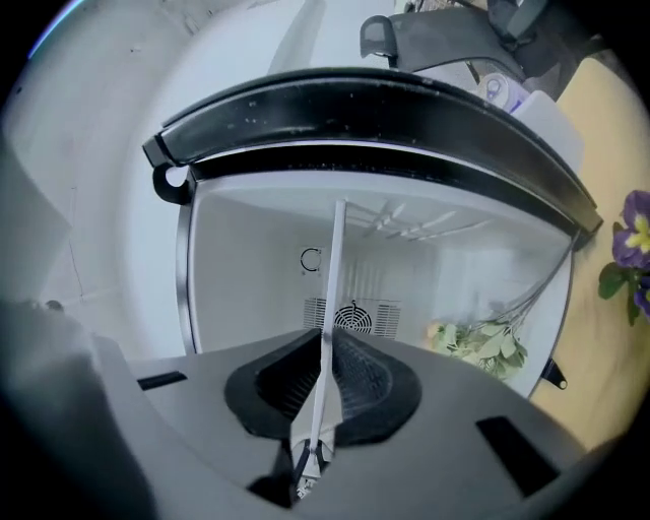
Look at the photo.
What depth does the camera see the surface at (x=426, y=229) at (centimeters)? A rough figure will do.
It's roughly 15 cm from the lens.
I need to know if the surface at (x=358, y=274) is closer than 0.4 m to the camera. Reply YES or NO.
YES
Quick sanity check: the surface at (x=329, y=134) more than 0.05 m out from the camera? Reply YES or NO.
YES
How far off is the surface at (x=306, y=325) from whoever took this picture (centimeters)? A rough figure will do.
28 cm, roughly.
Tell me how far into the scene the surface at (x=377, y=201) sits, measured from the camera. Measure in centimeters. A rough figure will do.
Roughly 10 cm from the viewpoint.
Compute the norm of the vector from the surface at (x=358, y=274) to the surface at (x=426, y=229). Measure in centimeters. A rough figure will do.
roughly 15 cm
